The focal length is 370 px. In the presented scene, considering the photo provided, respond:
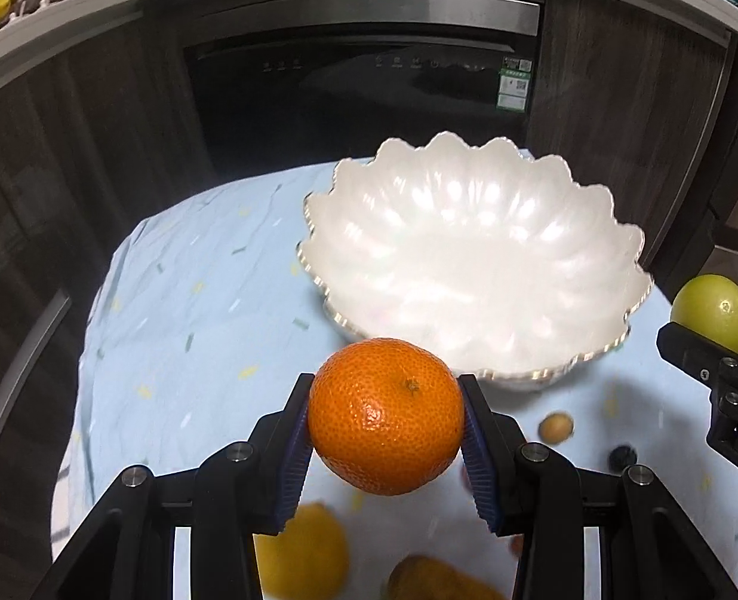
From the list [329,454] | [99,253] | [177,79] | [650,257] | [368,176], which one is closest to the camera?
[329,454]

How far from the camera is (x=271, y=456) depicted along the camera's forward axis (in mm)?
76

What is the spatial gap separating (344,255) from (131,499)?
0.261 meters

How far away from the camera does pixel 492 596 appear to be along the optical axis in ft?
0.445

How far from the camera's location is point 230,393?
0.254 meters

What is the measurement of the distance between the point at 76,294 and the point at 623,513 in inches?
25.65

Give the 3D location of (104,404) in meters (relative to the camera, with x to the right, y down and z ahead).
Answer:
(-0.222, 0.088, 0.241)

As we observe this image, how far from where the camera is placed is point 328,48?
18.01 inches

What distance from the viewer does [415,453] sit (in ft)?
0.272

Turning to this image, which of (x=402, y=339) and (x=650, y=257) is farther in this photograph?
(x=650, y=257)

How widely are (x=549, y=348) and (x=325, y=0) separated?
0.526m

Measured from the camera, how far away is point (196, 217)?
1.303 feet

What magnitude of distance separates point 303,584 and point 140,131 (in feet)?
2.215

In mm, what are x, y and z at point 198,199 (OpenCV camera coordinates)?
(-220, -126, 423)

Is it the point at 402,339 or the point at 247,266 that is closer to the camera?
the point at 402,339

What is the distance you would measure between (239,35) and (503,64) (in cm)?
41.7

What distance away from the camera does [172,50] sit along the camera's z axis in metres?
0.482

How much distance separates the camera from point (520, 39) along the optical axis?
14.92 inches

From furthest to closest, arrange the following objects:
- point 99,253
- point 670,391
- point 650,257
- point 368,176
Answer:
1. point 650,257
2. point 99,253
3. point 368,176
4. point 670,391

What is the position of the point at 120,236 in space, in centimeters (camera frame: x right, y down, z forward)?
(-43.1, -10.6, 52.3)

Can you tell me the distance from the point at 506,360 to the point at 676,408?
158 mm

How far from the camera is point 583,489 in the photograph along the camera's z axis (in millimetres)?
62

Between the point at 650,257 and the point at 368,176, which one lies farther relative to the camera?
the point at 650,257
